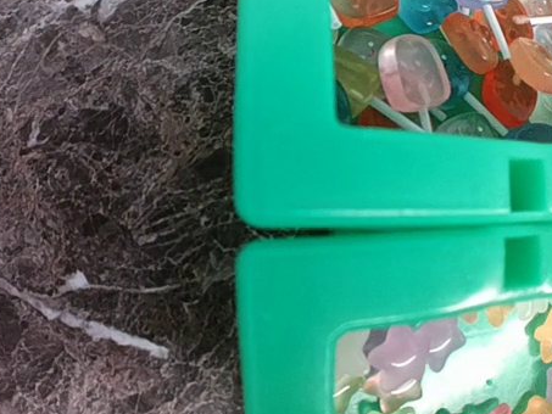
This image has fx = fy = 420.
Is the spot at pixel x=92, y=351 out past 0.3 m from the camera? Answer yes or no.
no
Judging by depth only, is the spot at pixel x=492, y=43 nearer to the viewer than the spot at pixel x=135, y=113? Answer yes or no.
yes
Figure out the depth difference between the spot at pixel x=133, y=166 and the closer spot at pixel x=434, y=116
The spot at pixel x=133, y=166 sits 0.023 m further back.
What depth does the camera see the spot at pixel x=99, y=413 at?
I'd estimate 0.135 m.
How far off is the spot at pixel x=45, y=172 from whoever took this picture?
Approximately 0.135 m.
